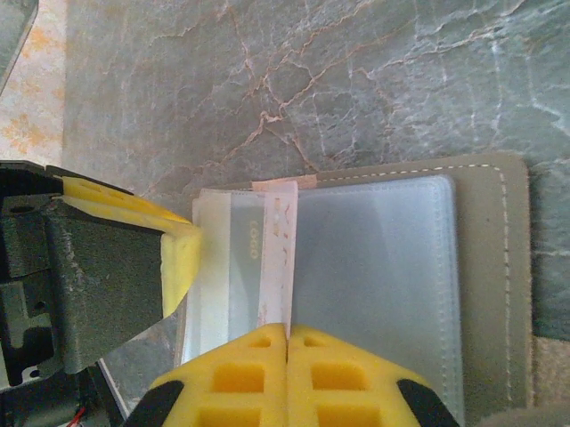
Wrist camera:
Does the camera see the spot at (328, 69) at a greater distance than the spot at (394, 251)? yes
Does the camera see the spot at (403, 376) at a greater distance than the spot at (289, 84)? no
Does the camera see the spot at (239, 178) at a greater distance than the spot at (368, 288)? yes
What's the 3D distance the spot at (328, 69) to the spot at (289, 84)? 1.9 centimetres
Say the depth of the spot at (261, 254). 13.0 centimetres
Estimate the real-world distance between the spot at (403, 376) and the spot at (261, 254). 7.4 centimetres
